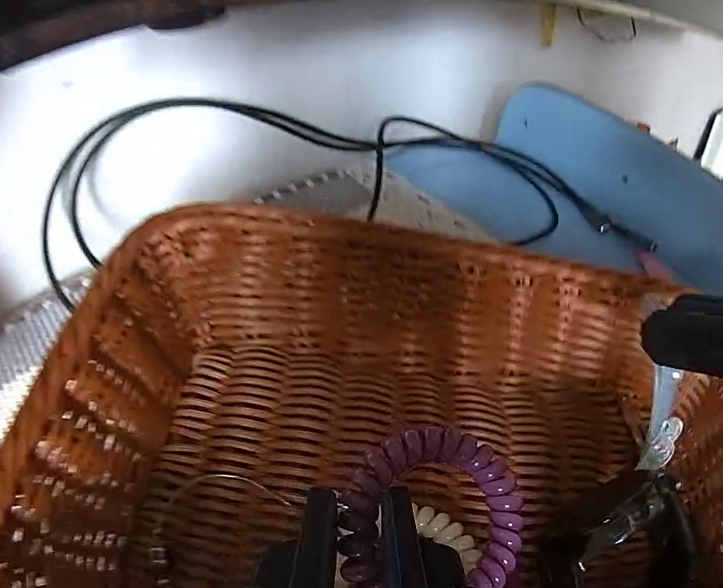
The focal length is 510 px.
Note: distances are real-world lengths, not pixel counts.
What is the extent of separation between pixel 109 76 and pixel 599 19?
0.540 metres

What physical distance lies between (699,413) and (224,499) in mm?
214

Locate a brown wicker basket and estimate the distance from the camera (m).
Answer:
(291, 317), 0.225 m

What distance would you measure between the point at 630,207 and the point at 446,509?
293 mm

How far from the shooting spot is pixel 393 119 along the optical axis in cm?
37.9

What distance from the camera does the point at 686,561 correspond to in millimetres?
136

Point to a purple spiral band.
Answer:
[481, 466]

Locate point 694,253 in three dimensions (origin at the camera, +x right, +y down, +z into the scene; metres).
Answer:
(0.243, -0.038, 0.318)

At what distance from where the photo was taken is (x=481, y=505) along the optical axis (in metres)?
0.165

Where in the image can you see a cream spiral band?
(444,532)

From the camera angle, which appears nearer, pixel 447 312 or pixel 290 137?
pixel 447 312

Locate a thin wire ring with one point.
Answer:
(175, 532)

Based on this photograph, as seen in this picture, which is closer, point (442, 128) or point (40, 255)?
point (40, 255)

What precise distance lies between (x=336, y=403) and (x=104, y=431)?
9.2cm

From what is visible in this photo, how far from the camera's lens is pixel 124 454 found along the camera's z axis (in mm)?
163

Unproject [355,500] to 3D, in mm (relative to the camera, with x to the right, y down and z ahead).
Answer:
(-2, 49, 116)

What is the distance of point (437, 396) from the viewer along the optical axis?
0.211 metres

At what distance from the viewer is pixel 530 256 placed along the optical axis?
208 millimetres

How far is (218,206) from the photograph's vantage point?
211 millimetres

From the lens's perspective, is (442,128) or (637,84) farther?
(637,84)

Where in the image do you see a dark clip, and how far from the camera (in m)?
(630, 532), 0.126 m

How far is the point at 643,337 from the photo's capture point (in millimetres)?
151
